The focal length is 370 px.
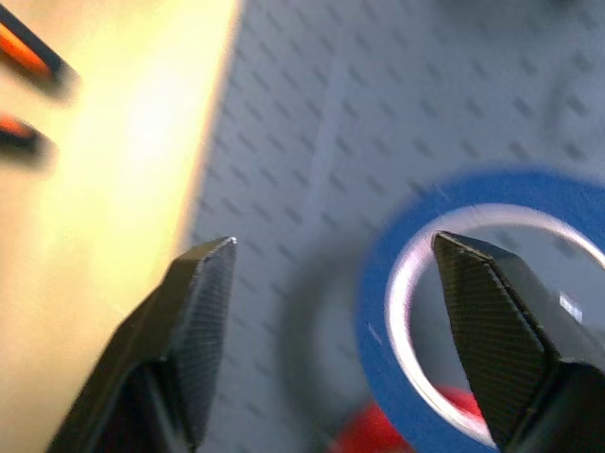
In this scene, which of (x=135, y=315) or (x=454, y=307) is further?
(x=454, y=307)

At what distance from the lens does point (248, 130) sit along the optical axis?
11.17 inches

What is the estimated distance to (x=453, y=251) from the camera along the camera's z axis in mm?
92

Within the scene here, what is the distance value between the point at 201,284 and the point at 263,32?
0.281 m

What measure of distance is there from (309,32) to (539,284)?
263 millimetres

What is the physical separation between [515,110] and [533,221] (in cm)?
10.1

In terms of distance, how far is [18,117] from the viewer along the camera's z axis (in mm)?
184

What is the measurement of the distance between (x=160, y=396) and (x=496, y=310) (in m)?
0.062

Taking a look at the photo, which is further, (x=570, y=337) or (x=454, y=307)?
(x=454, y=307)

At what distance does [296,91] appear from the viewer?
272 millimetres

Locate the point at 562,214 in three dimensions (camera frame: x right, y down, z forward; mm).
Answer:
(92, -3, 129)

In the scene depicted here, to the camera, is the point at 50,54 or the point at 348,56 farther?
the point at 348,56

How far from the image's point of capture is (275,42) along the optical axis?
0.955 feet

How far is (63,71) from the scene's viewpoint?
20.0cm

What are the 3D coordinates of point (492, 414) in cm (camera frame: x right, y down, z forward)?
(3.8, 3.7, 7.2)

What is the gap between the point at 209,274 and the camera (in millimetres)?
78

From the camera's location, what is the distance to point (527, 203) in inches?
5.21

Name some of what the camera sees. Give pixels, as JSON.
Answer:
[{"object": "tape", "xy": [379, 311]}]
